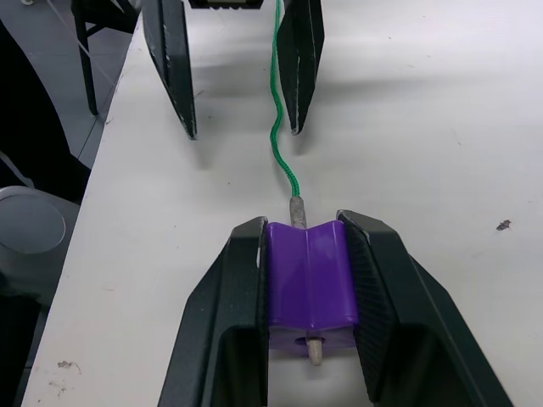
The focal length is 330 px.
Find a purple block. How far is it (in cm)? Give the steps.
Location: (307, 275)
Edge pixels: (310, 229), (314, 335)
Span in pixels = sqrt((314 - 310)^2 + (335 - 229)^2) = 106 px
Real span ≈ 2.8 cm
Distance = focal length * real span / span in pixels = 330 * 2.8 / 106 = 8.7 cm
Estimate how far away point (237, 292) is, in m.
0.07
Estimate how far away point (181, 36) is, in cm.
13.0
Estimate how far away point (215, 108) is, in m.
0.17
